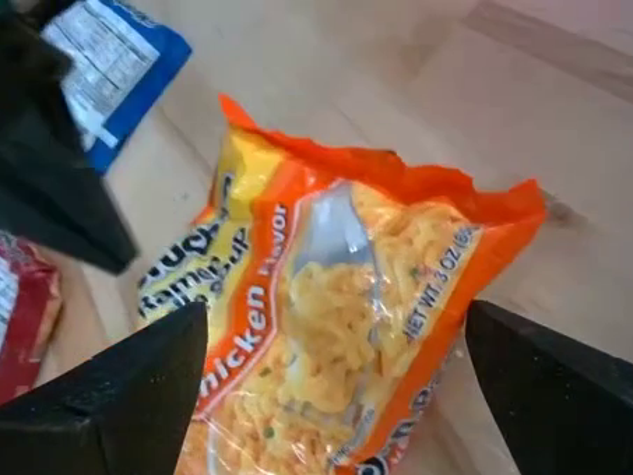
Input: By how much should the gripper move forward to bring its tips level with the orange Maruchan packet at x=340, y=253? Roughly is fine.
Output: 2 cm.
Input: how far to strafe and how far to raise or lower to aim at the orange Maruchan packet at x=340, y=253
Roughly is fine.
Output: 0 cm to the left, 1 cm up.
